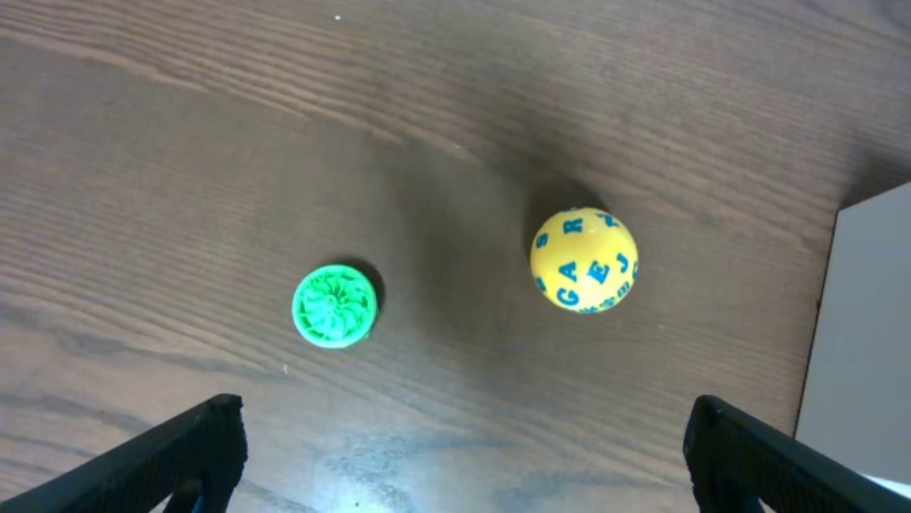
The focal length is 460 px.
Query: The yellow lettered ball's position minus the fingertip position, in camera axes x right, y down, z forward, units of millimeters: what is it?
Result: (72, -32, 166)
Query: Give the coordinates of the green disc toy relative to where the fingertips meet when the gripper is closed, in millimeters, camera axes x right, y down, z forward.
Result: (-74, -4, 192)
